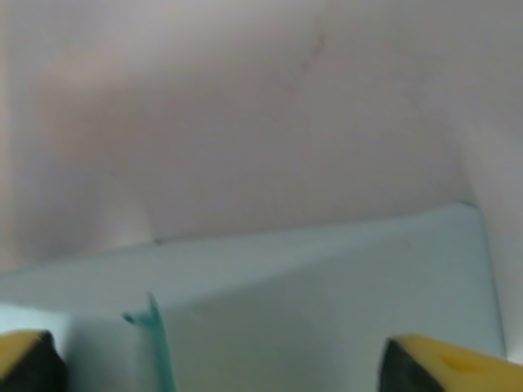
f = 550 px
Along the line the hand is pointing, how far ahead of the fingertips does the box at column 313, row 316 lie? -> 0.009 m.
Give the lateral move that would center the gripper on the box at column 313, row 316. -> 0.018 m right.
